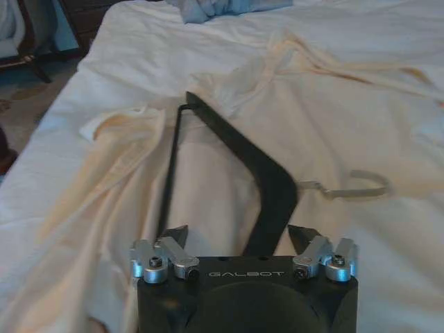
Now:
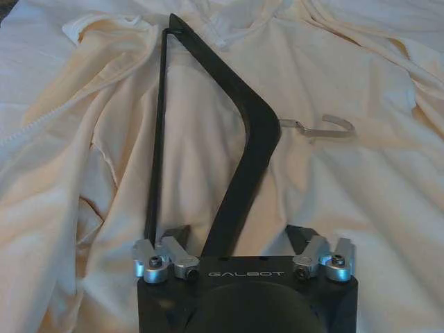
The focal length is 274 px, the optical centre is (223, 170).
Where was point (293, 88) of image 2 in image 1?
[309, 143]
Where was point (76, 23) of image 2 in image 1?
[91, 124]
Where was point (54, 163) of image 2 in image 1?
[65, 279]
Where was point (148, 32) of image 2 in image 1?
[156, 117]
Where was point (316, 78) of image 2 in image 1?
[332, 127]
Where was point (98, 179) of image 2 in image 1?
[109, 292]
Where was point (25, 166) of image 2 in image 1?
[36, 288]
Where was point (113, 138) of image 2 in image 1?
[125, 239]
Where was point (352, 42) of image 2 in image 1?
[362, 82]
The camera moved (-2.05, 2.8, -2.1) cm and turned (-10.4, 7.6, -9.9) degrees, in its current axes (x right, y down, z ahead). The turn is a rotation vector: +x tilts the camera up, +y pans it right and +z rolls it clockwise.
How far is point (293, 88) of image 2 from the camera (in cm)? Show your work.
Match in image 1: (309, 143)
Lens distortion: small
Corrected for the turn = (309, 143) rotated by (10.4, -7.6, 9.9) degrees = (280, 106)
Parallax in y = 106 - 88 = 18 px
Pixels from centre = 106 - 170 = -64 px
Depth = (focal length * move down - pixels from centre * move ahead) / parallax = (274 * 2.8 - (-64) * (-2.1)) / 18 = (767.2 - 134.4) / 18 = 632.8 / 18 = 35.2 cm
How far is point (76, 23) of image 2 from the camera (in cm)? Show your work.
Match in image 1: (91, 124)
Lens distortion: small
Corrected for the turn = (91, 124) rotated by (10.4, -7.6, 9.9) degrees = (49, 36)
Parallax in x = 49 - 76 = -27 px
Pixels from centre = 49 - 223 = -174 px
Depth = (focal length * move right - pixels from centre * move ahead) / parallax = (274 * (-2.05) - (-174) * (-2.1)) / (-27) = (-561.7 - 365.4) / (-27) = -927.1 / (-27) = 34.3 cm
